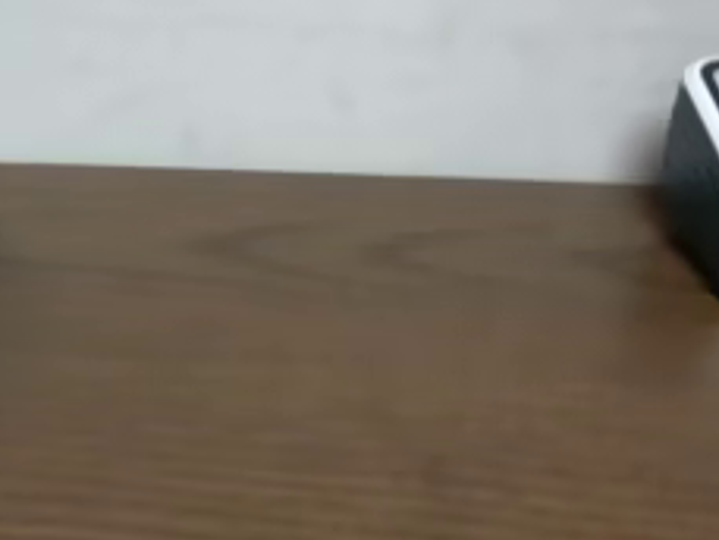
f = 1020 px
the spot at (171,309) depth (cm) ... 47
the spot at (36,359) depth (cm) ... 43
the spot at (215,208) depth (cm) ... 57
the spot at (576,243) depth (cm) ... 56
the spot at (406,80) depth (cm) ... 60
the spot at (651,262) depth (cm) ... 55
